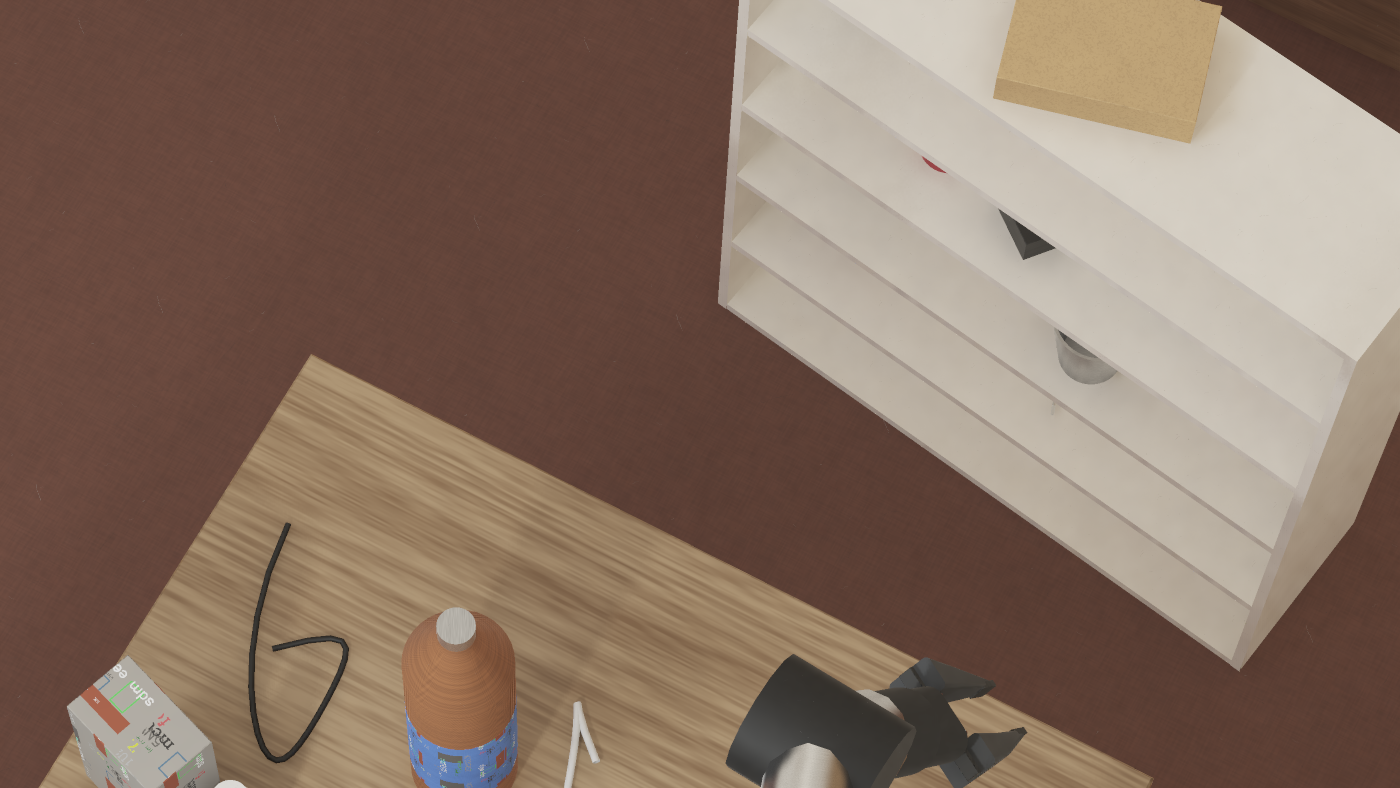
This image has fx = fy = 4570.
**Question:** Out of the spot at pixel column 695, row 368 and the bottle located at column 460, row 702, which is closer in?
**Answer:** The bottle located at column 460, row 702.

**Question:** For this image, determine the depth of the spot at pixel column 261, row 609.
**Answer:** 379 cm.

**Question:** Find the depth of the spot at pixel column 657, row 225.
**Answer:** 470 cm.

**Question:** Report the depth value at the spot at pixel column 1041, row 385.
**Answer:** 430 cm.

**Question:** Which has more distance from the camera: the spot at pixel column 426, row 641 or the spot at pixel column 173, row 565?
**Answer:** The spot at pixel column 173, row 565.

